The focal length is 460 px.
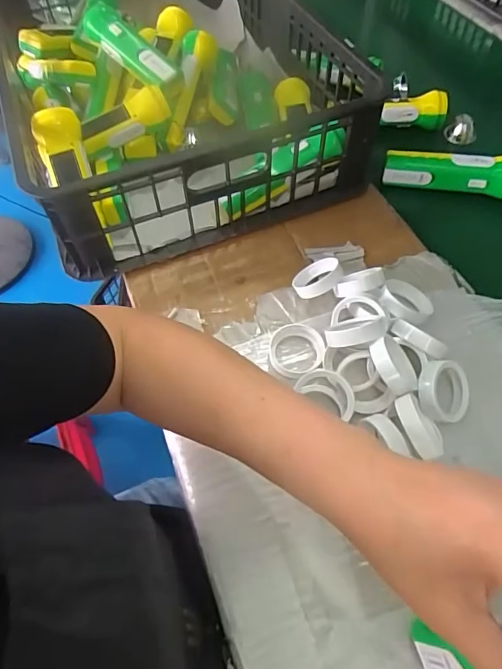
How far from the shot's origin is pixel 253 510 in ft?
1.260

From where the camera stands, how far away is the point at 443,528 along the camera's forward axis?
218 mm

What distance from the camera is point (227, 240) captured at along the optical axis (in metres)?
0.531

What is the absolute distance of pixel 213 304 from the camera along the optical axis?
0.493m

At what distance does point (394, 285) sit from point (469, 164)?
0.215 metres

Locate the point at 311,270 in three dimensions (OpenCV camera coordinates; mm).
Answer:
(64, -72, 492)

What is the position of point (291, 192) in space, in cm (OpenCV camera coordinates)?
(4.9, -17.3, 54.3)

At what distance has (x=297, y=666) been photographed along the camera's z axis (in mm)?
335

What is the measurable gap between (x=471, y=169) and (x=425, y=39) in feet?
2.249

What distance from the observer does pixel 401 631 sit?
348 mm

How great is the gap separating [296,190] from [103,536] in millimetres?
433

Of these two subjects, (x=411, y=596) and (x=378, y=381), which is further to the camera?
(x=378, y=381)

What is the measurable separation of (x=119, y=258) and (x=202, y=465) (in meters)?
0.255

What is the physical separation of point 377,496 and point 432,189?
47.1cm

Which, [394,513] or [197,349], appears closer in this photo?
[394,513]

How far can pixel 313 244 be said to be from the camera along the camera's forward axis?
53.2 cm

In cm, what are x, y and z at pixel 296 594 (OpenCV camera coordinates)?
(3.3, 19.0, 35.4)

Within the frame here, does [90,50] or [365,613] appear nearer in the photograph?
[365,613]

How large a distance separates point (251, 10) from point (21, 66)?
363mm

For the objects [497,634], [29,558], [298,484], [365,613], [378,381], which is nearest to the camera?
[29,558]

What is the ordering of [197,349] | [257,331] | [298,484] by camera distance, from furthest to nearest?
[257,331] → [197,349] → [298,484]

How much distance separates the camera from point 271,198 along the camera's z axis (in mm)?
530

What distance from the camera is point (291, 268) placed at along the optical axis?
0.513 m
